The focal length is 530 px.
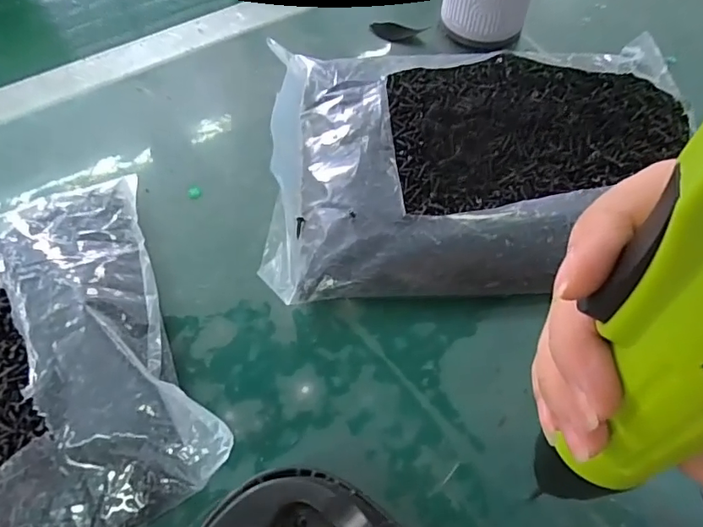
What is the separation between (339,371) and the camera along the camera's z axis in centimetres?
30.8

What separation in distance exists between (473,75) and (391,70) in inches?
2.45

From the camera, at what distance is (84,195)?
1.138ft

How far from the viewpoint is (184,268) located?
1.118 feet

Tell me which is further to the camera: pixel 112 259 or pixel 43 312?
pixel 112 259

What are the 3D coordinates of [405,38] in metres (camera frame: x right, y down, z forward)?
(0.047, -0.193, 0.452)

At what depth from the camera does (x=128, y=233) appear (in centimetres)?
33.3

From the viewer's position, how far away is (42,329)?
0.909 ft

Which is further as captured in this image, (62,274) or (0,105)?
(0,105)

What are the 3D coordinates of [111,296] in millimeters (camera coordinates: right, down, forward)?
(-136, 18, 297)

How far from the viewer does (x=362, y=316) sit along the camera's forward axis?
0.326 meters

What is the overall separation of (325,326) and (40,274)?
0.531ft

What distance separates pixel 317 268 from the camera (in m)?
0.316

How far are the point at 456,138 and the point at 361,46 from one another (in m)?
0.144

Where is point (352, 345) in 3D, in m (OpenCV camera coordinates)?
(0.001, 0.049, 0.316)

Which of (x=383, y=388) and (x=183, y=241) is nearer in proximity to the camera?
(x=383, y=388)

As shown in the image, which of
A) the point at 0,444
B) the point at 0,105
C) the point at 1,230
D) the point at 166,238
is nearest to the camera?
the point at 0,444

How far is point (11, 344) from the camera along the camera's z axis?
0.923 feet

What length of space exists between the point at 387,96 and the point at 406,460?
0.239 meters

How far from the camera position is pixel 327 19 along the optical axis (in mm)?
466

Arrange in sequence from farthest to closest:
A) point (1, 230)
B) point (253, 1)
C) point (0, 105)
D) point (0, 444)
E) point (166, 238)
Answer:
point (253, 1), point (0, 105), point (166, 238), point (1, 230), point (0, 444)

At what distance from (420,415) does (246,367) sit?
0.104 m

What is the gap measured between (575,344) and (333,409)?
178 mm
